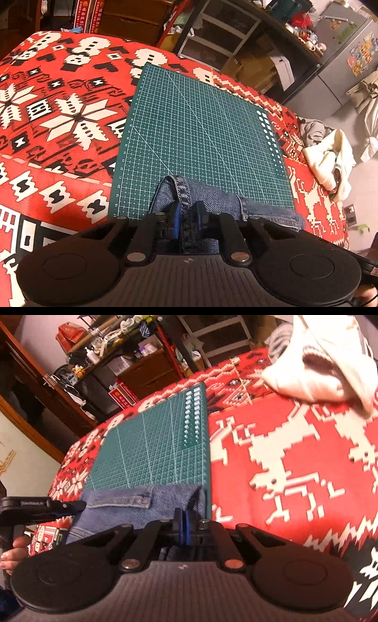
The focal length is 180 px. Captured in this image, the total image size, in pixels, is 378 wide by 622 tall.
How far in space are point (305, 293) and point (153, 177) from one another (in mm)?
174

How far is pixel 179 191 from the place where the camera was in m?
0.161

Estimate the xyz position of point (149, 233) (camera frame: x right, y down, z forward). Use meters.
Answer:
(-0.019, 0.033, 0.079)

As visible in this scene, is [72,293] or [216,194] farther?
[216,194]

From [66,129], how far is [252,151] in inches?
11.01

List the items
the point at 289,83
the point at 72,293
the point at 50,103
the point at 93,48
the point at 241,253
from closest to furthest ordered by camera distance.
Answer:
the point at 72,293 → the point at 241,253 → the point at 50,103 → the point at 93,48 → the point at 289,83

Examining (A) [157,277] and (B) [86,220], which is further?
(B) [86,220]

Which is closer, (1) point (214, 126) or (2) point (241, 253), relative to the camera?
(2) point (241, 253)

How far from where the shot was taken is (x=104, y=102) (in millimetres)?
207

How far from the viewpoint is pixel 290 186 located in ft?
0.966

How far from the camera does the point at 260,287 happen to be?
4.3cm

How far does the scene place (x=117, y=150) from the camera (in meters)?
0.187

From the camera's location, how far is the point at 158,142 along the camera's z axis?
214mm

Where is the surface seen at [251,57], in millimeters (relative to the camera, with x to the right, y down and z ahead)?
(501, -861, 1159)

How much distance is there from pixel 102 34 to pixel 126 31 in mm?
206

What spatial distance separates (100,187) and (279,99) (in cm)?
147.5

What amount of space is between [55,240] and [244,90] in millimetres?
466

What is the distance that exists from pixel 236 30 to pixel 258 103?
1.143 metres

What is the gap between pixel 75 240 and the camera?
0.199ft

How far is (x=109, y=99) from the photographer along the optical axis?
0.212m

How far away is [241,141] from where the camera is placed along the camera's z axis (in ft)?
0.938

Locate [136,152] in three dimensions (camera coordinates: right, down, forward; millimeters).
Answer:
(-60, -14, 193)

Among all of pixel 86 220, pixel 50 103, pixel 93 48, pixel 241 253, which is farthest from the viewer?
pixel 93 48
